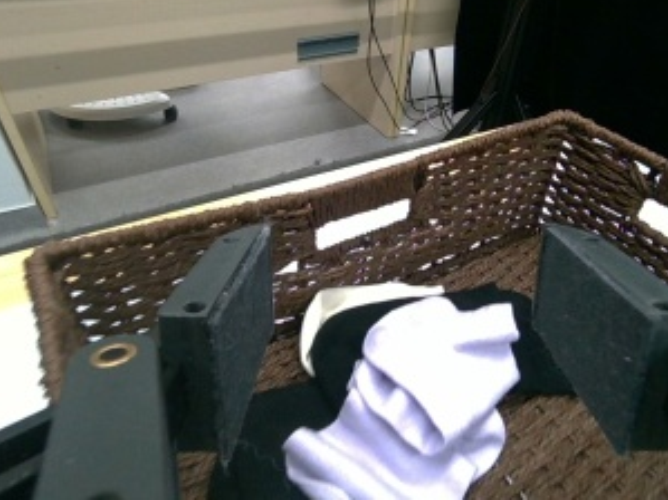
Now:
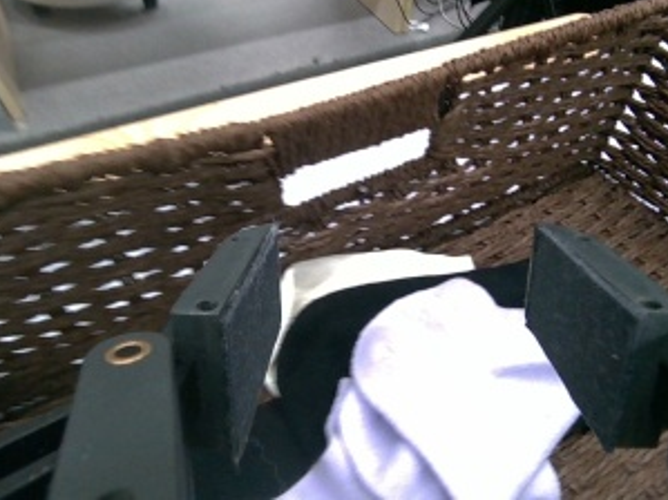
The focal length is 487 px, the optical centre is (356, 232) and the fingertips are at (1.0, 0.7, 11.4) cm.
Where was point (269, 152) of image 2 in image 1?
[309, 211]
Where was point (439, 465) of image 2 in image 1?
[421, 396]
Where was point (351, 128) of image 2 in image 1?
[359, 197]
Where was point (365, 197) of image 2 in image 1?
[368, 245]
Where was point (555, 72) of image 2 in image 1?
[492, 162]
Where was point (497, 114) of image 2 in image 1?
[454, 190]
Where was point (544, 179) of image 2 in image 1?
[498, 239]
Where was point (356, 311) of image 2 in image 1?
[364, 320]
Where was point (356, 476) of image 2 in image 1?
[368, 408]
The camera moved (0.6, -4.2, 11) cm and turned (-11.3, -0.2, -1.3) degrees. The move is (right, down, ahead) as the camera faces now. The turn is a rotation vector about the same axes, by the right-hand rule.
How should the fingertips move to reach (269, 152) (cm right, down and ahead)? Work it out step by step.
Same point in image 1: (309, 211)
Lens distortion: small
Without the rotation = (309, 211) rotated by (11.3, 0.2, 1.3) degrees = (311, 112)
Parallax in x = 311 - 269 = 42 px
Pixels from centre = 311 - 356 = -45 px
Depth = (focal length × move right - pixels from centre × move ahead) / parallax = (487 × 0.6 - (-45) × 11) / 42 = (292.2 - (-495)) / 42 = 787.2 / 42 = 18.7 cm
Right of the camera = (x - centre x) × depth / focal length = (269 - 356) × 18.7 / 487 = -3.3 cm
Down from the camera = (y - centre y) × depth / focal length = (152 - 232) × 18.7 / 487 = -3.1 cm
Offset = (right, down, depth) - fingertips = (-3.3, -3.1, 18.7) - (1.0, 0.7, 11.4) = (-4.3, -3.8, 7.3) cm
Between the fingers? no
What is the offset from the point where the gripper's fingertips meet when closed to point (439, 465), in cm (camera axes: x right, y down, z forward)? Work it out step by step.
Same point in image 1: (421, 396)
Lens distortion: small
Without the rotation = (421, 396) rotated by (11.3, 0.2, 1.3) degrees = (417, 296)
Parallax in y = 296 - 465 = -169 px
Pixels from centre = 296 - 232 = 64 px
Depth = (focal length × move down - pixels from centre × move ahead) / parallax = (487 × (-4.2) - 64 × 11) / (-169) = (-2045.4 - 704) / (-169) = -2749.4 / (-169) = 16.3 cm
Right of the camera = (x - centre x) × depth / focal length = (439 - 356) × 16.3 / 487 = 2.8 cm
Down from the camera = (y - centre y) × depth / focal length = (465 - 232) × 16.3 / 487 = 7.8 cm
Offset = (right, down, depth) - fingertips = (2.8, 7.8, 16.3) - (1.0, 0.7, 11.4) = (1.8, 7.1, 4.9) cm
Between the fingers? no
